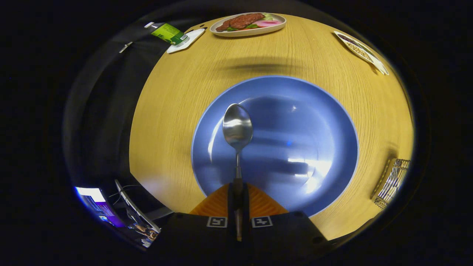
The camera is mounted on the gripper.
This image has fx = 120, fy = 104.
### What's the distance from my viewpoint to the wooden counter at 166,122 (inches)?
Maybe 8.4 inches.

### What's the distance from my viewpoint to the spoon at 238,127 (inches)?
Maybe 5.7 inches.

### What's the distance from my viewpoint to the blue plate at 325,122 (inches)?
Maybe 4.7 inches.

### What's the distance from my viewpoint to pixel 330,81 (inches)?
Maybe 4.8 inches.

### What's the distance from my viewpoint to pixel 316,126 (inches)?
Maybe 4.9 inches.

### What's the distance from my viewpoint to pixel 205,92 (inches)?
Maybe 7.3 inches.

